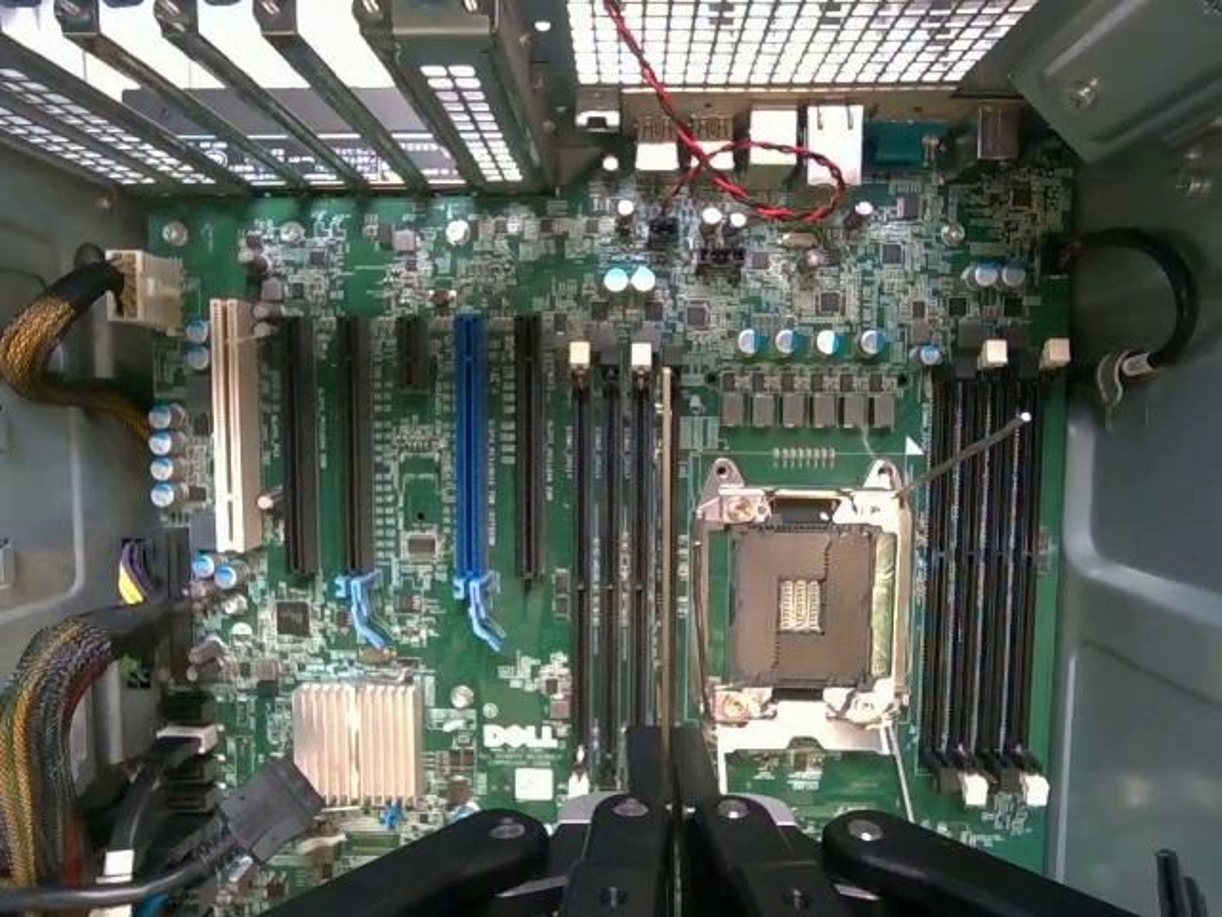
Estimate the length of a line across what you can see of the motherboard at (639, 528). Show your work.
Physical size ≈ 31.1 cm
Endpoints: (192, 553), (1060, 505)
Size in the image = √((1060 - 192)² + (553 - 505)²) = 869 px
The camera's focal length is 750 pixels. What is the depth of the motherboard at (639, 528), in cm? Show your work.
Depth = focal length · physical size / size in the image = 750 · 31.1 / 869 = 26.8 cm
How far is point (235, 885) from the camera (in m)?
0.27
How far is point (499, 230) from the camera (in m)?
0.26
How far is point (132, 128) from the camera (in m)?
0.20
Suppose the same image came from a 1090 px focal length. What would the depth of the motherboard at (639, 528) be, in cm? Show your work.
Depth = focal length · physical size / size in the image = 1090 · 31.1 / 869 = 39.0 cm
